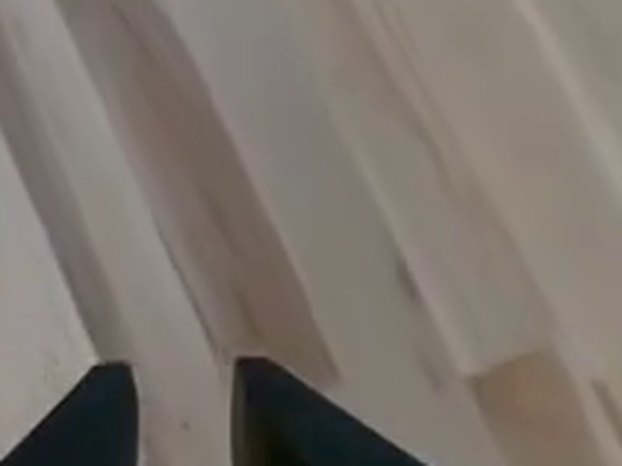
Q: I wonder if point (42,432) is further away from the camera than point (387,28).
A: Nope
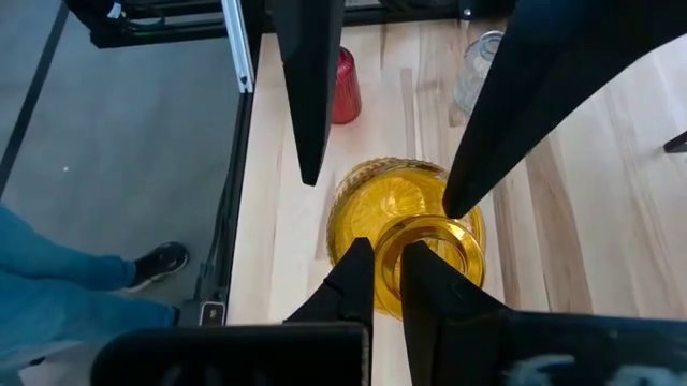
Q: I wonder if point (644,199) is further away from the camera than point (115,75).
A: Nope
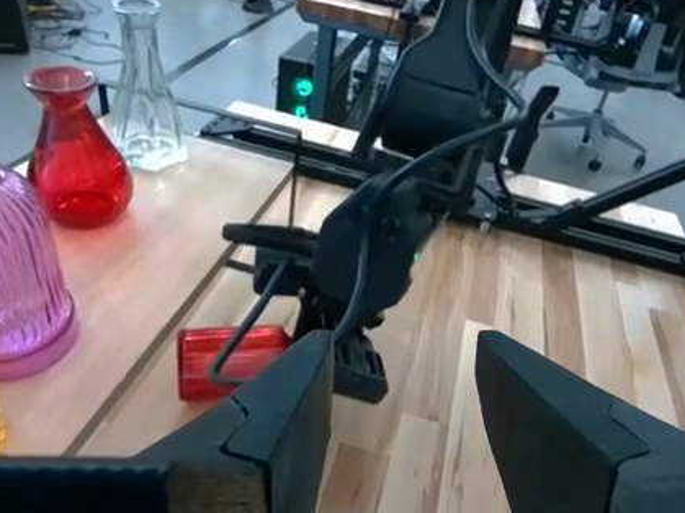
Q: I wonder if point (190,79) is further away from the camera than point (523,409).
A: Yep
